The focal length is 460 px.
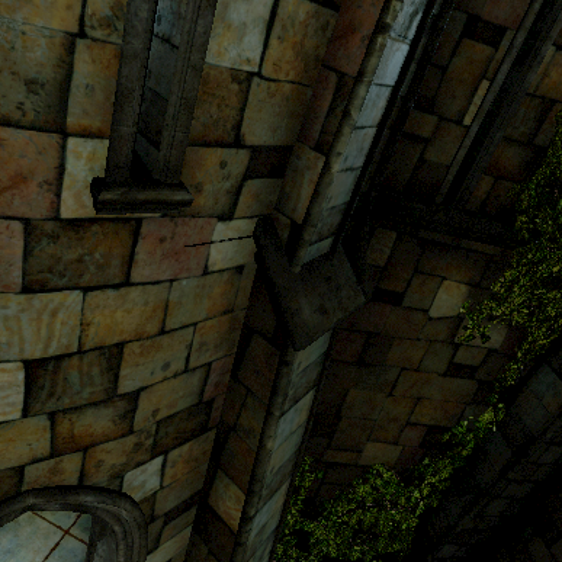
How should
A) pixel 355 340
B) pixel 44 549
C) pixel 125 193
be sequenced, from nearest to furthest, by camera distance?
pixel 125 193
pixel 355 340
pixel 44 549

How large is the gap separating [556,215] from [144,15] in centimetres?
486

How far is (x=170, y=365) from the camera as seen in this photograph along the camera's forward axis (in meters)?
3.42

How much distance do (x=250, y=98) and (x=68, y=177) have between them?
3.61ft

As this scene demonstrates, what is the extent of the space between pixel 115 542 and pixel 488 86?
18.1 ft

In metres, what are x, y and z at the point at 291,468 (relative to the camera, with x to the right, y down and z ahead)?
(0.09, 1.90, 4.84)

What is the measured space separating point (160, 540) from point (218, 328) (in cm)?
248

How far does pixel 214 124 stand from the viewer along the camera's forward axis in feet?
8.36

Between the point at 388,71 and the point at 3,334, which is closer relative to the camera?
the point at 3,334

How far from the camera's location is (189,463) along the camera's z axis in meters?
4.31

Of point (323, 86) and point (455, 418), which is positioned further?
point (455, 418)

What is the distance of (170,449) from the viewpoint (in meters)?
3.97

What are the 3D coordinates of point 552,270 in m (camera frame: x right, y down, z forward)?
(3.21, -0.13, 5.63)

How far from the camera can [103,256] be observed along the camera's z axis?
8.46 ft

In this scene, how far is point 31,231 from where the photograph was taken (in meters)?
2.27

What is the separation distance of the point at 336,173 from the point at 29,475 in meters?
2.85

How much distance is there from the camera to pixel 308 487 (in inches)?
272

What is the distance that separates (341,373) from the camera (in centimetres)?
602

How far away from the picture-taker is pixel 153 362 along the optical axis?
10.7 feet

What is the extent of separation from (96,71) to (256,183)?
1284 mm

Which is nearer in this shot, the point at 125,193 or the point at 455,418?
the point at 125,193

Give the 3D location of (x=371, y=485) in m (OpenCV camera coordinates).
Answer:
(1.33, 3.03, 7.13)

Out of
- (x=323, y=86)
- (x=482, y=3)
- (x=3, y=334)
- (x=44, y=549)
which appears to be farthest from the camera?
(x=44, y=549)
